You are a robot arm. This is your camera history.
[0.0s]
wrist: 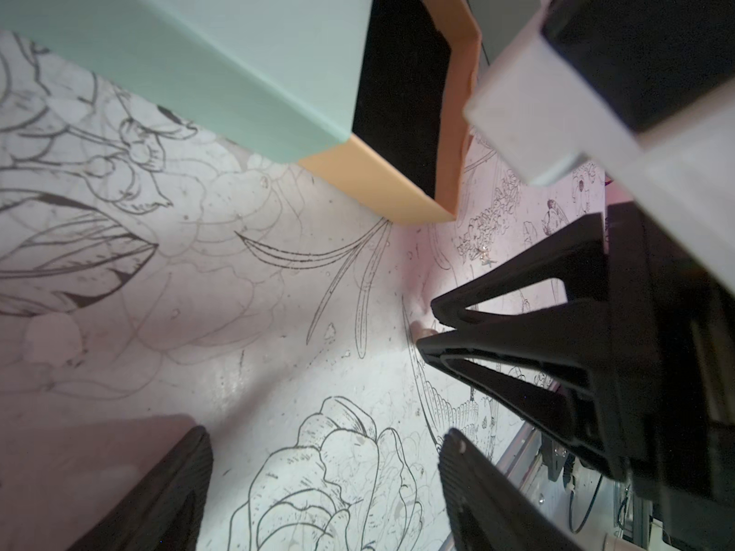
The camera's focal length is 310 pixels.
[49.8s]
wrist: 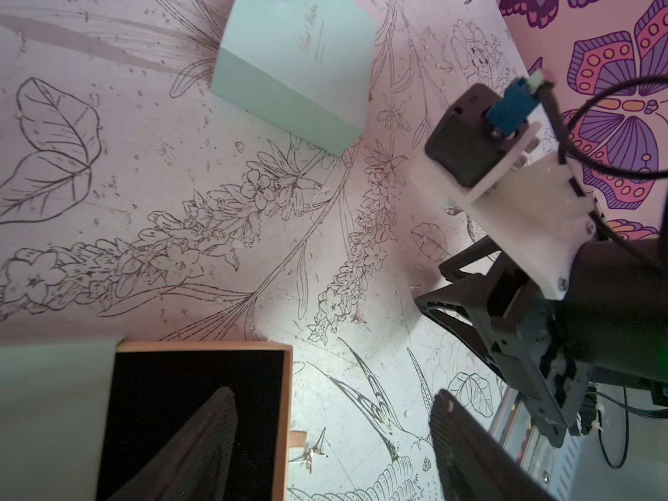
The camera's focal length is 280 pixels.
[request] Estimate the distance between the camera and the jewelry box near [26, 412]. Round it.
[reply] The camera is 9 cm from the jewelry box near [26, 412].
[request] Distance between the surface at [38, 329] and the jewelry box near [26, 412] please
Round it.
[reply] About 4 cm, straight-line.
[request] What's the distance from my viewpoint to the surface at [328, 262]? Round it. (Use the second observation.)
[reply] I'd say 19 cm.
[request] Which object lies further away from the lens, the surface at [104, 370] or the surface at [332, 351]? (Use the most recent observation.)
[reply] I think the surface at [332, 351].
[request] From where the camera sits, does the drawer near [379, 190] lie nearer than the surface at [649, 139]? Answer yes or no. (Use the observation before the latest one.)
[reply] No
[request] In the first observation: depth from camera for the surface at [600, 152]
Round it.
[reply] It's 7 cm away.
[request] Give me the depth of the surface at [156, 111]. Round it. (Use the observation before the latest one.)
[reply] It's 8 cm away.
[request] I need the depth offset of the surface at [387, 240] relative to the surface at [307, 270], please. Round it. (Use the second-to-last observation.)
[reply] That's about 4 cm.
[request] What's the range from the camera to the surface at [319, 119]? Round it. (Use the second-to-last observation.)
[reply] 8 cm, roughly.
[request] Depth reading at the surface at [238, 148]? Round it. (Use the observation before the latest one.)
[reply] Somewhere near 10 cm.
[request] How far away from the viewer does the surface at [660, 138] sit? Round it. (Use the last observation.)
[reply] Depth: 40 cm.
